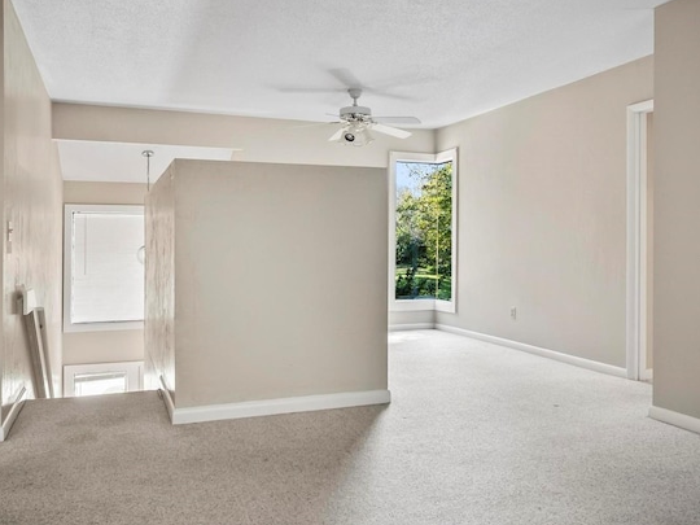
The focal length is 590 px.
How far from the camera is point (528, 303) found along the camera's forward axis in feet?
20.0

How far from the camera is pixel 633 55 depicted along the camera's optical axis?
4.71 meters

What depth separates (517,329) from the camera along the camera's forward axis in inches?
246

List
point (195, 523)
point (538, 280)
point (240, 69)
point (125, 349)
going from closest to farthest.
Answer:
point (195, 523) < point (240, 69) < point (538, 280) < point (125, 349)

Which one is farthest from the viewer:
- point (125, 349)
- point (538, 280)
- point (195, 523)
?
point (125, 349)

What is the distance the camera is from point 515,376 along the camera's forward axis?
490cm

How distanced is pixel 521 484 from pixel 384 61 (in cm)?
344

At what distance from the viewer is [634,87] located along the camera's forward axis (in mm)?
4874

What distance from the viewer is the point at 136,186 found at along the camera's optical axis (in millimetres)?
7583

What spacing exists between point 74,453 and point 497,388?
2940mm

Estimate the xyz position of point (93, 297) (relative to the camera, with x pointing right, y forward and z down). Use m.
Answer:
(-3.26, 7.43, 0.45)

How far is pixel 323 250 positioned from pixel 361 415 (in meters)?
1.06

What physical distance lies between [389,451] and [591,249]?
317 cm

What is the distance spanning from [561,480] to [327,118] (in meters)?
5.37

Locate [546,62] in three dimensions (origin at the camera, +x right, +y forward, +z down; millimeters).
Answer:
(1613, 4885, -1642)

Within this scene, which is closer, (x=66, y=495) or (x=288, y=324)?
(x=66, y=495)

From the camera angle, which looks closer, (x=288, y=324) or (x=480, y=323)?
(x=288, y=324)

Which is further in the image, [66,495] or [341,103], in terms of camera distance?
[341,103]

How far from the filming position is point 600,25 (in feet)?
13.4

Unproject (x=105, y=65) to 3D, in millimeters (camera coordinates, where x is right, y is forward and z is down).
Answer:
(-2063, 4916, -1664)

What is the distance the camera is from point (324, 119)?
7.20 meters

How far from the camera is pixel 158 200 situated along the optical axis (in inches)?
171

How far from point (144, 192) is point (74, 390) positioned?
8.65 ft
